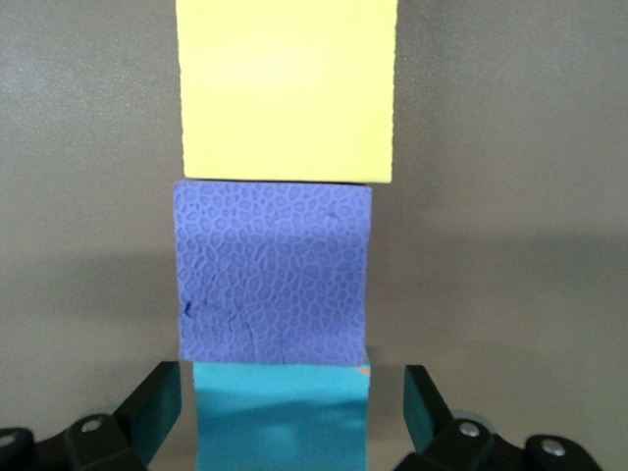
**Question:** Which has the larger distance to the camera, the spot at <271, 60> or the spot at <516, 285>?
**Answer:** the spot at <516, 285>

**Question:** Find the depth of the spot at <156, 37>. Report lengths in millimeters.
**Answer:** approx. 160 mm

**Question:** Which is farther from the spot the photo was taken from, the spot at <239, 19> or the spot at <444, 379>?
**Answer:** the spot at <444, 379>

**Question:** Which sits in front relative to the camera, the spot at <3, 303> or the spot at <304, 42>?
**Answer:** the spot at <304, 42>

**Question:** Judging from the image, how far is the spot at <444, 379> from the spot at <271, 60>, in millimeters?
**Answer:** approx. 163 mm

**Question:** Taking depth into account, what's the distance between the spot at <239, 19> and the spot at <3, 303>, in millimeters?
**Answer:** approx. 178 mm

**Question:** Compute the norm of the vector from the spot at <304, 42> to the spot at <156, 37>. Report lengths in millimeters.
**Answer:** approx. 85 mm

